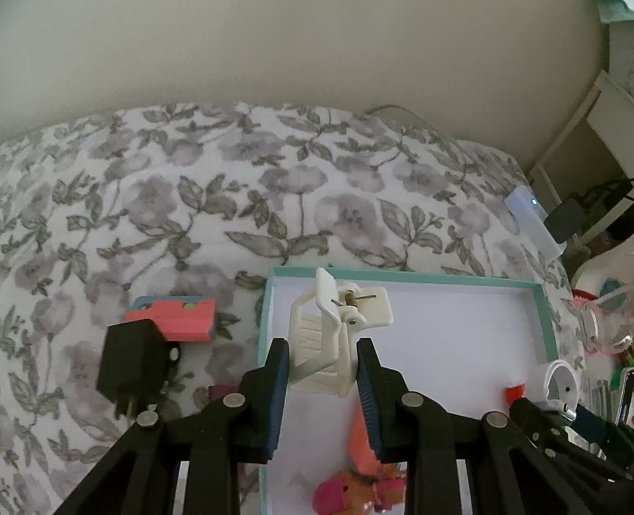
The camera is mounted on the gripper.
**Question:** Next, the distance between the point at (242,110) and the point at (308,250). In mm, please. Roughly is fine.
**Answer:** 246 mm

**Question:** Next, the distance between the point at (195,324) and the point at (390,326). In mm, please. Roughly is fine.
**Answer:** 156 mm

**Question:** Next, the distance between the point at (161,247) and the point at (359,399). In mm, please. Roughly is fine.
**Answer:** 218 mm

